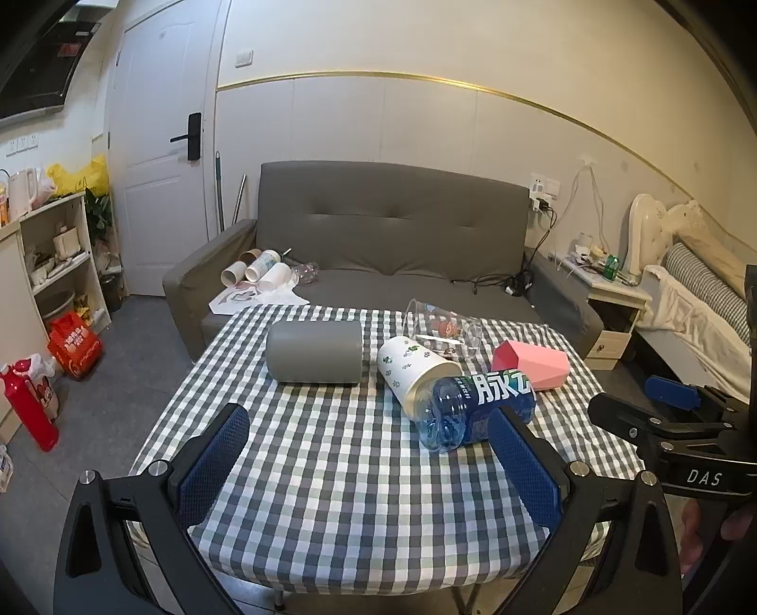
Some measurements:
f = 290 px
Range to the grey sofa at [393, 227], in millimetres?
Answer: About 1125mm.
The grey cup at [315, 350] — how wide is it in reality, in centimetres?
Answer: About 7.0cm.
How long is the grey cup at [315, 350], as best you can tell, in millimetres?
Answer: About 103mm.
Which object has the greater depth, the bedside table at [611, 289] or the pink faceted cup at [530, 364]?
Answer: The bedside table.
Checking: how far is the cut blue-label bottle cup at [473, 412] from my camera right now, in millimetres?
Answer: About 227mm.
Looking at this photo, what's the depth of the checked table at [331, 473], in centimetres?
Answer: About 23.3cm.
